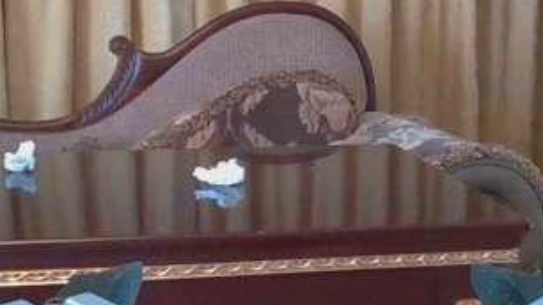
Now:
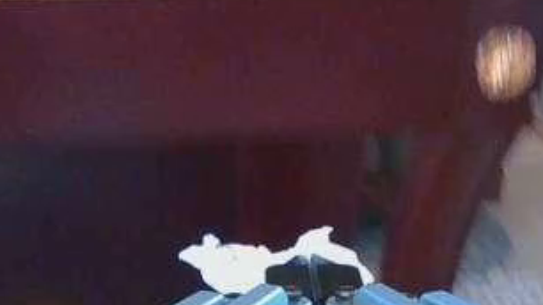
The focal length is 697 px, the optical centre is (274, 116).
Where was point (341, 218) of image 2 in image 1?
out of view
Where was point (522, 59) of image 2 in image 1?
out of view
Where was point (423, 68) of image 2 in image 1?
out of view
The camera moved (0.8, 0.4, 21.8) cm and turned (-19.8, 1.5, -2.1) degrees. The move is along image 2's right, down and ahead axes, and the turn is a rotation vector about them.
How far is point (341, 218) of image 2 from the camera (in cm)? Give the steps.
Same point in image 1: out of view, so can't triangulate
Depth ~ 103.3 cm
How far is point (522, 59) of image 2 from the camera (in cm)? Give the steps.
Same point in image 1: out of view, so can't triangulate
Depth ~ 48.3 cm
